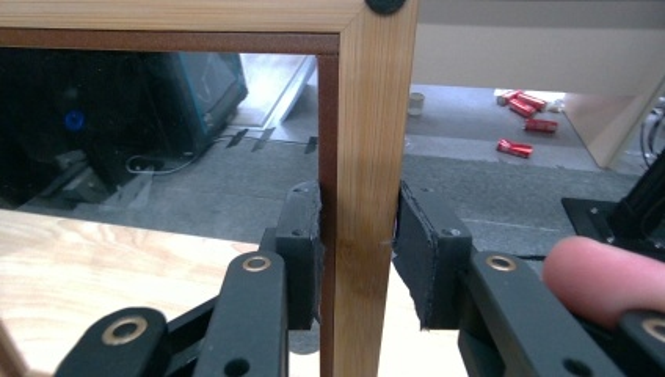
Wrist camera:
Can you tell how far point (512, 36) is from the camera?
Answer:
125.2 cm
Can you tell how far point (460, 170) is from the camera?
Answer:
152.0 cm
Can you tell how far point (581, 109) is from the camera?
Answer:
169.9 cm
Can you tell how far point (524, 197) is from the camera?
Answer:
137.4 cm
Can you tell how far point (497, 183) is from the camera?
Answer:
144.7 cm
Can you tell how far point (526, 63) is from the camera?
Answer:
130.6 cm
